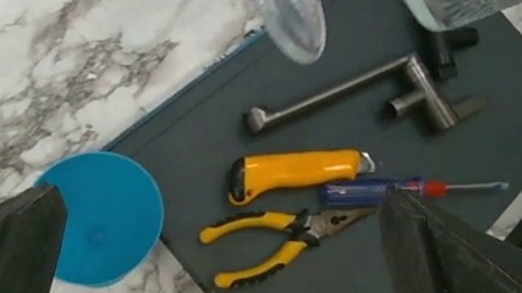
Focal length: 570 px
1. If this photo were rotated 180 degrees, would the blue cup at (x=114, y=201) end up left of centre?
No
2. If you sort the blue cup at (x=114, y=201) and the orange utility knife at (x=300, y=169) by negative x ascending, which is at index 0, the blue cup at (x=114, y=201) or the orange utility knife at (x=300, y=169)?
The orange utility knife
